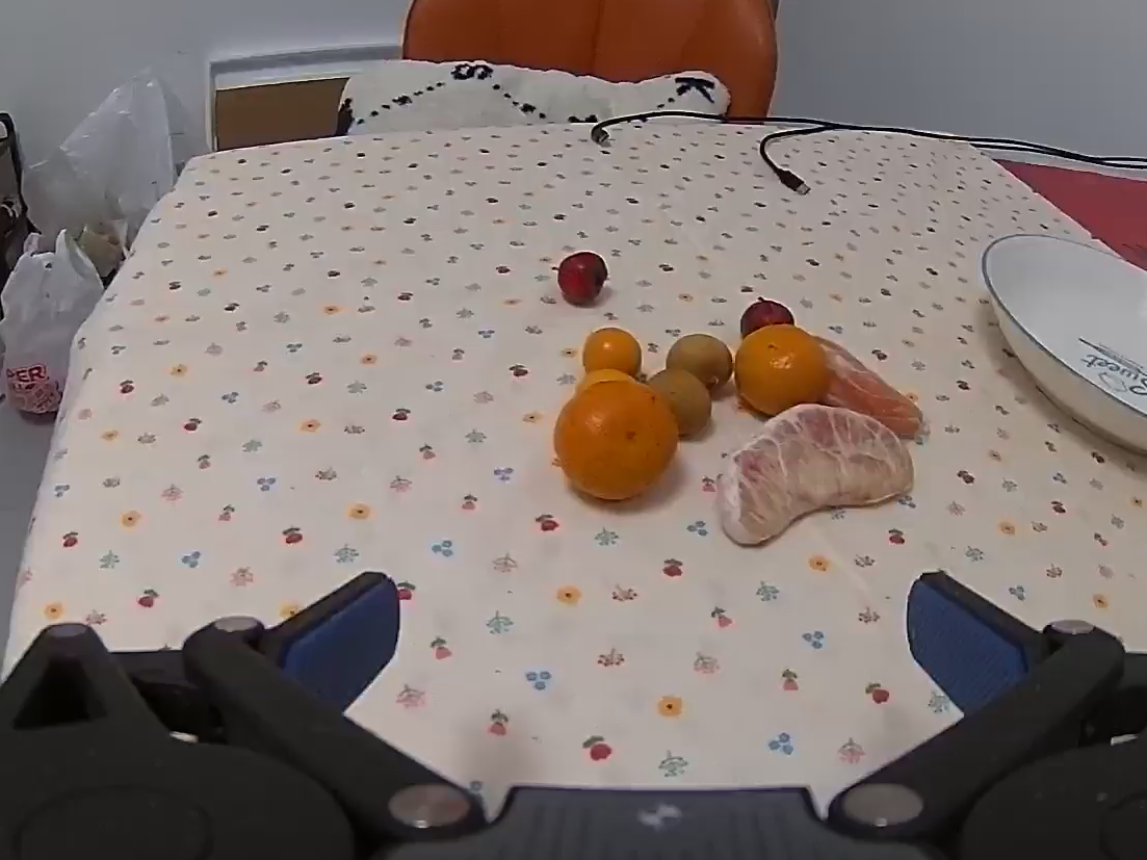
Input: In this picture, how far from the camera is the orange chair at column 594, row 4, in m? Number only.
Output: 0.940
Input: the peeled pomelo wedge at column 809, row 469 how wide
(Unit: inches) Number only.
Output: 1.6
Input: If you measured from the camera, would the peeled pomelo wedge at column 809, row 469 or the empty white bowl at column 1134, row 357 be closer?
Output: peeled pomelo wedge
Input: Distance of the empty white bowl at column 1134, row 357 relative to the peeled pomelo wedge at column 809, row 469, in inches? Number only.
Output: 10.9
